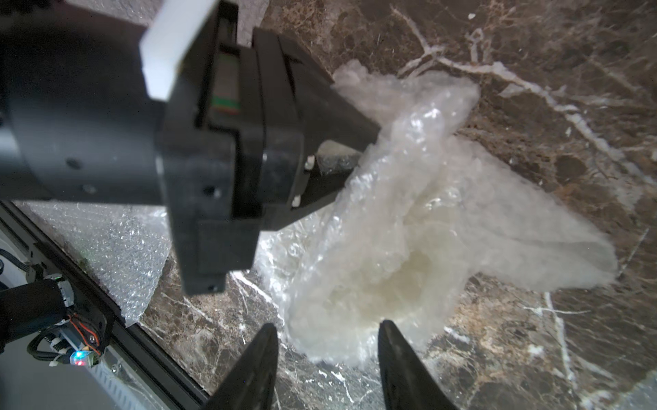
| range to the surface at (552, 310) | 6.1 inches |
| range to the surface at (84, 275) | 12.9 inches |
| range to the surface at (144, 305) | 11.3 inches |
